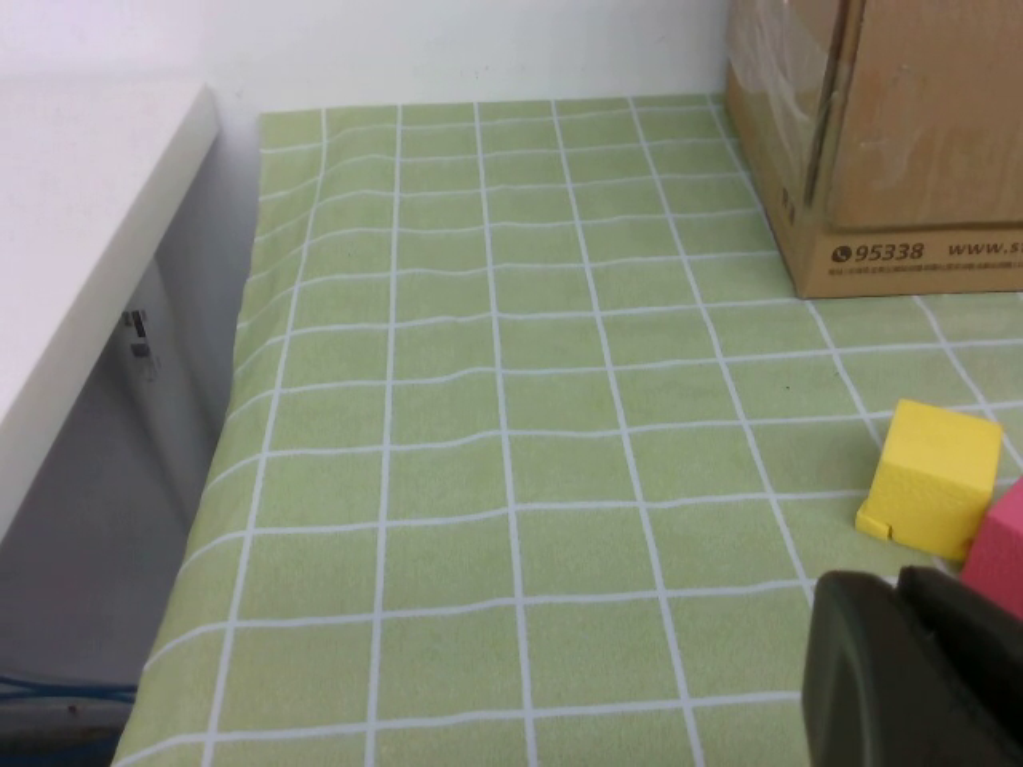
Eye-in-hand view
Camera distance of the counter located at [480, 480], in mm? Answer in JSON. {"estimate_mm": 379}
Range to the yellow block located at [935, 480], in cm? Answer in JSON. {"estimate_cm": 32.3}
